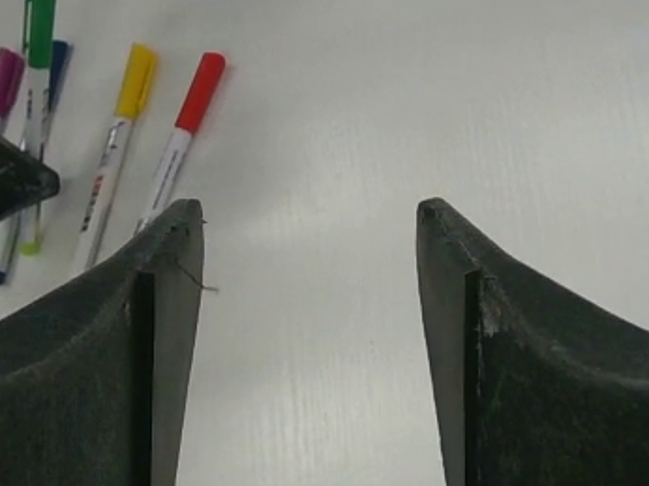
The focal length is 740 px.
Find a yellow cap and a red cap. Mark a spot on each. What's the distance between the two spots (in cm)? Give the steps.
Yellow cap: pixel (141, 62), depth ≈ 39.1 cm
Red cap: pixel (209, 75), depth ≈ 36.9 cm
Difference in the image plane ≈ 4.0 cm
Depth difference = 39.1 - 36.9 = 2.2 cm
Total distance = √(difference in the image plane² + depth difference²) = √(4.0² + 2.2²) = 4.6 cm
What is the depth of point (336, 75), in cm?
34.8
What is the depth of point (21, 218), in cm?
40.0
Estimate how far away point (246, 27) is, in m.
0.379
